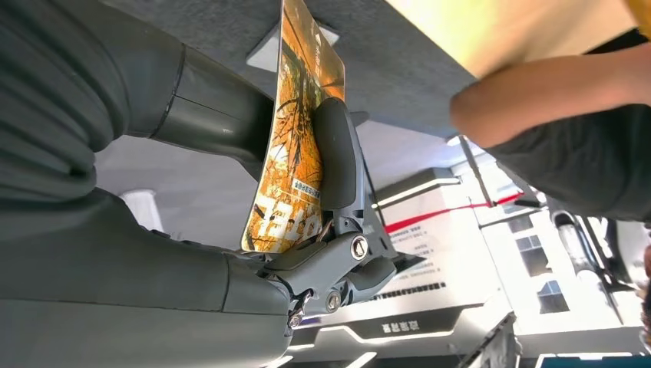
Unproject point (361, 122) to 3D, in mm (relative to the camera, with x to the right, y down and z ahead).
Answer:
(277, -497, 2485)

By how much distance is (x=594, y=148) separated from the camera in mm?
478

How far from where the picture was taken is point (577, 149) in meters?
0.476

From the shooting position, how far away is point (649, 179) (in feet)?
1.563

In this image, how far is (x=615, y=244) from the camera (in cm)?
145.2

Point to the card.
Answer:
(296, 137)

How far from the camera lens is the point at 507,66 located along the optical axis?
40.7 centimetres

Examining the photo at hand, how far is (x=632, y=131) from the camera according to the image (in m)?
0.481

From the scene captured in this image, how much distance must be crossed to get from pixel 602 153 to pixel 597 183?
1.84 inches

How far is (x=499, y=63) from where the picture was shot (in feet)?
1.308

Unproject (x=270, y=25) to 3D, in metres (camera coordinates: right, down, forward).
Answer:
(-0.202, -0.613, 1.238)

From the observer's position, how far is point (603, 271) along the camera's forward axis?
149.6 centimetres
